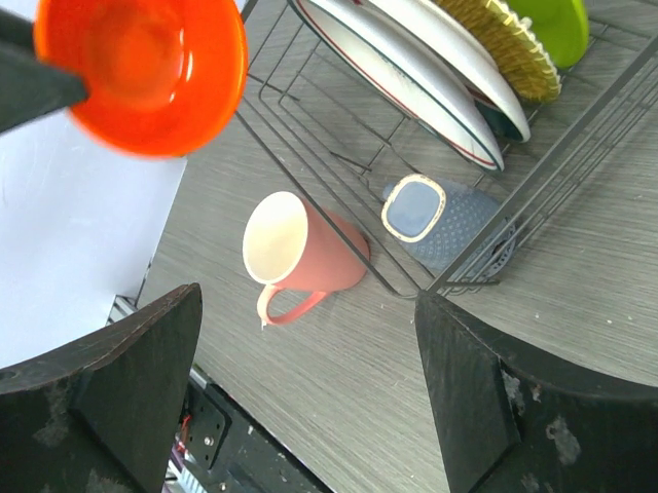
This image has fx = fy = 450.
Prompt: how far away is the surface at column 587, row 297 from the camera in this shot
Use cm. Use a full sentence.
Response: The estimated depth of the surface at column 587, row 297 from the camera is 30.9 cm.

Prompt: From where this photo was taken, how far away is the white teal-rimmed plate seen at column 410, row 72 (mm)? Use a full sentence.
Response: The distance from the camera to the white teal-rimmed plate seen at column 410, row 72 is 236 mm.

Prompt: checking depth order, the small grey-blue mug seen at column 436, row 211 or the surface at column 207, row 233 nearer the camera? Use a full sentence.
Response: Of the small grey-blue mug seen at column 436, row 211 and the surface at column 207, row 233, the shallower in depth is the small grey-blue mug seen at column 436, row 211.

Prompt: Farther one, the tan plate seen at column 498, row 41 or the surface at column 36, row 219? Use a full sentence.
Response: Looking at the tan plate seen at column 498, row 41 and the surface at column 36, row 219, the one further back is the surface at column 36, row 219.

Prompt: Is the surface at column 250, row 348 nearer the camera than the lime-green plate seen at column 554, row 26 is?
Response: nope

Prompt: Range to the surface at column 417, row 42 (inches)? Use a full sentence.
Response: The surface at column 417, row 42 has a depth from the camera of 9.5 in.

